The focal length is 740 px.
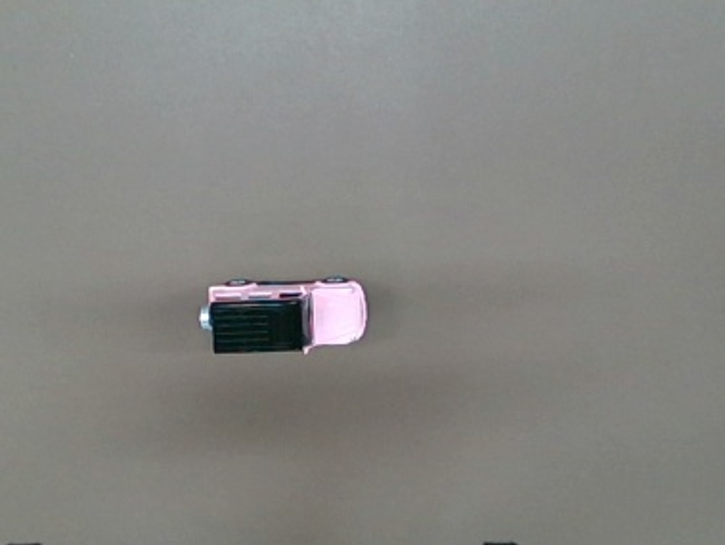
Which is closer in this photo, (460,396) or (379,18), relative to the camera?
(379,18)

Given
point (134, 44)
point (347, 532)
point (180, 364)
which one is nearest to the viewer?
point (134, 44)

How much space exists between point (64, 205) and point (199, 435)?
227mm

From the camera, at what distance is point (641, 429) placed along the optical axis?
659mm

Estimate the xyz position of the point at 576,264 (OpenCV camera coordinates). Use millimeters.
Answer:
(175, -6, 623)

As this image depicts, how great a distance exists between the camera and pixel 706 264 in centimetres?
62.8

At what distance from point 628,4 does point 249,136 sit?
1.009 ft

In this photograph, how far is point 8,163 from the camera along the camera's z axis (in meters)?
0.580

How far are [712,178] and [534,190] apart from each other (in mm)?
143

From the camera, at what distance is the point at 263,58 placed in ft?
1.882

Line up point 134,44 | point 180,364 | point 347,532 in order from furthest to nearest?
point 347,532 → point 180,364 → point 134,44

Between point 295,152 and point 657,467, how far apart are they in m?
0.419

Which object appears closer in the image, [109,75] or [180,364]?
[109,75]

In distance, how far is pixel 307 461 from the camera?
65.1 centimetres

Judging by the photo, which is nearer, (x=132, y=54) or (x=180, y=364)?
(x=132, y=54)

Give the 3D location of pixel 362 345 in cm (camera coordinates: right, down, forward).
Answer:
(-0.1, 6.2, 63.0)

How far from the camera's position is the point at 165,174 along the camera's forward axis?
1.934ft

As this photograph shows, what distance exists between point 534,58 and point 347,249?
0.685 feet

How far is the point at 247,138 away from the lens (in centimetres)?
58.7

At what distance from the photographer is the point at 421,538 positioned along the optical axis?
0.673 meters

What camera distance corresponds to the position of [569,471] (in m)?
0.665

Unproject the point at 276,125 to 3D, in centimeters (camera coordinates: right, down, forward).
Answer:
(-6.9, -11.7, 58.6)

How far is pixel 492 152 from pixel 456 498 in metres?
0.305
